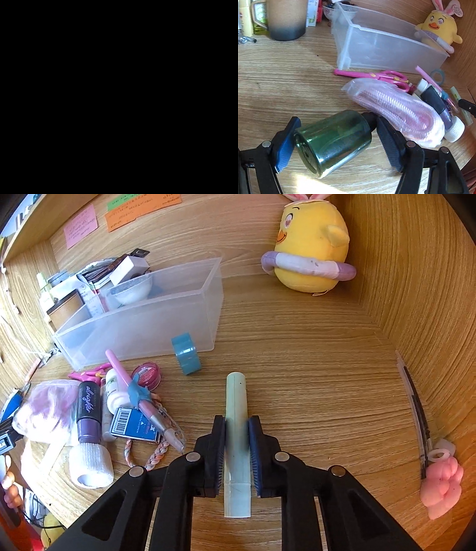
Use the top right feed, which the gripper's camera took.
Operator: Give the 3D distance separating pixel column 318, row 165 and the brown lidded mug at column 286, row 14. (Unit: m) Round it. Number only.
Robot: 0.24
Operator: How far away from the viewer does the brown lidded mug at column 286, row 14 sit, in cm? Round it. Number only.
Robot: 17
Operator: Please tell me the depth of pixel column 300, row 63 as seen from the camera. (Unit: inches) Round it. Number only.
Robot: 7
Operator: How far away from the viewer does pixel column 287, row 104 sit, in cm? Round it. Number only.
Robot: 14
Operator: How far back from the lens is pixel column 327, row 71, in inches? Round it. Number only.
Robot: 8
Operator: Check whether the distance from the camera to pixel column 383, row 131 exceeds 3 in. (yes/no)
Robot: yes
